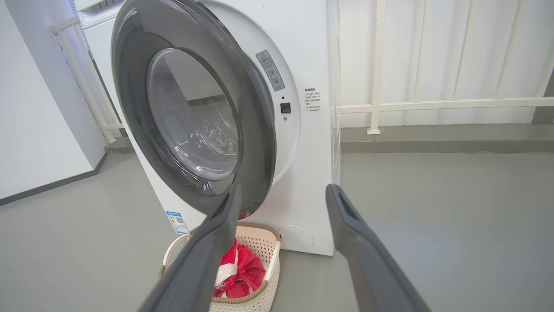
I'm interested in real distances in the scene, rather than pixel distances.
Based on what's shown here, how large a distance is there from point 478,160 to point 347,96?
674 mm

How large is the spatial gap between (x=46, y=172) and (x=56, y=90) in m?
0.57

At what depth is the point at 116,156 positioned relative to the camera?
1830 millimetres

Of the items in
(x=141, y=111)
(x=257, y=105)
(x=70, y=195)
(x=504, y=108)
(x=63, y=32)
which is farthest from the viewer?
(x=63, y=32)

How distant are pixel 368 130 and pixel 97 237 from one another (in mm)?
1386

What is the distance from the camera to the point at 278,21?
36.5 cm

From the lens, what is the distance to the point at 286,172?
50.5 cm

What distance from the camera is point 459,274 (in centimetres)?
50.9

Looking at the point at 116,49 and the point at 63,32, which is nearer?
the point at 116,49

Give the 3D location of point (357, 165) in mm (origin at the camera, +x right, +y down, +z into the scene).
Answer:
(410, 54, 1069)

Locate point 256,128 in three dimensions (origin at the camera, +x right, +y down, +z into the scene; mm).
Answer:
(-32, -42, 339)

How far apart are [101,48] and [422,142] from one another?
4.274ft

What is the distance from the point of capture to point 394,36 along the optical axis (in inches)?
39.15

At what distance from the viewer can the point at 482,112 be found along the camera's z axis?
107.8 centimetres

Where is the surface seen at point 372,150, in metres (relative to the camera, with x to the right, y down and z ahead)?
(0.515, -0.023, 1.136)

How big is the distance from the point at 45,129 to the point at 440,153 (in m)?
2.37

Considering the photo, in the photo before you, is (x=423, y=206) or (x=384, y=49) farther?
(x=384, y=49)

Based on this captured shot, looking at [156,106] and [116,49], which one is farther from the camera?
[156,106]

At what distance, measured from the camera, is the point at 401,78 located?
1064mm

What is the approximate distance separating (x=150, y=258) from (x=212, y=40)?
0.75 meters

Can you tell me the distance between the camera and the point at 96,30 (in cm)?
48.1

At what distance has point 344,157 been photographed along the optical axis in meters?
1.16

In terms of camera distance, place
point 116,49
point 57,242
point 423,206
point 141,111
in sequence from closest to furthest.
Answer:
point 116,49 < point 141,111 < point 423,206 < point 57,242
